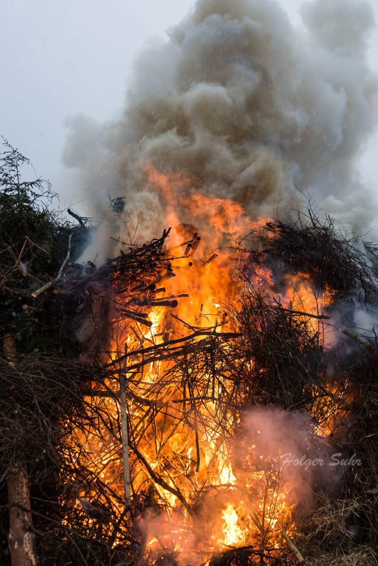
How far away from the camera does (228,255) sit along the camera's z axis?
7849mm

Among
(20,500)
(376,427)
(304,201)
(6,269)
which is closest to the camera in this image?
(20,500)

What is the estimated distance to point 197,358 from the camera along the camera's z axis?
5.22 metres

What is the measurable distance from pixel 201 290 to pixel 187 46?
26.8ft

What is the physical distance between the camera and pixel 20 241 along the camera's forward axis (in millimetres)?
6528

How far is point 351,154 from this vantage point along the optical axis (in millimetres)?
13467

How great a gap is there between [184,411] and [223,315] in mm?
1848

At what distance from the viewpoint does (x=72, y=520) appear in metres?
4.23

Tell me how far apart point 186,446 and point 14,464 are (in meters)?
2.23

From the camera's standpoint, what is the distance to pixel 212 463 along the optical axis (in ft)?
16.6

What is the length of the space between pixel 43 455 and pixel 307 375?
11.4 feet

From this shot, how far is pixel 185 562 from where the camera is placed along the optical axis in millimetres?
4042

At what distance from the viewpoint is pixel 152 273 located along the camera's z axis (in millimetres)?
6607

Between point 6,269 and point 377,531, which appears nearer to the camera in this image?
point 377,531

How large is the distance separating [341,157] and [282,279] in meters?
8.25

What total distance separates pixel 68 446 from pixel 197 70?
10.8 metres

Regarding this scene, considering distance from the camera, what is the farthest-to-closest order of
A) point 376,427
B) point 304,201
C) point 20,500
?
point 304,201
point 376,427
point 20,500

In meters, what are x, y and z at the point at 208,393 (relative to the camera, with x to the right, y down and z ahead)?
(0.29, 1.59, 5.42)

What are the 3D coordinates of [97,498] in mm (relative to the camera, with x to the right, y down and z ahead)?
(-1033, 2443, 4310)

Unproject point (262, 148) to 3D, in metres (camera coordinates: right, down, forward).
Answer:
(1.96, -3.60, 9.98)

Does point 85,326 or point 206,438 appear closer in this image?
point 206,438

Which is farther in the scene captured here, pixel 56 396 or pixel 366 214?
pixel 366 214

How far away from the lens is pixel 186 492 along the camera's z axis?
4851 mm
